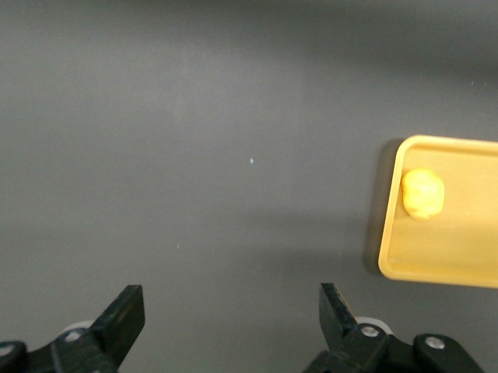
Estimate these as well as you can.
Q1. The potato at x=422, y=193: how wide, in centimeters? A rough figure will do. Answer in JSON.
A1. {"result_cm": 7}

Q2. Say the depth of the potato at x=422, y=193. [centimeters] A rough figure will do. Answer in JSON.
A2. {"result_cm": 52}

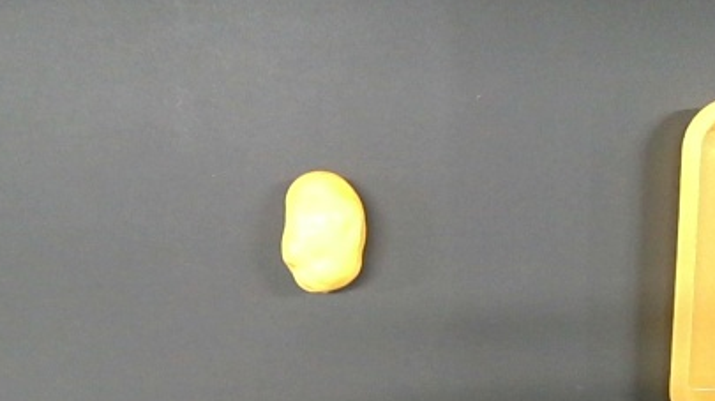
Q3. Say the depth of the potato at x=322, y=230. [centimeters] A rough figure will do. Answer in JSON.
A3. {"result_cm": 52}

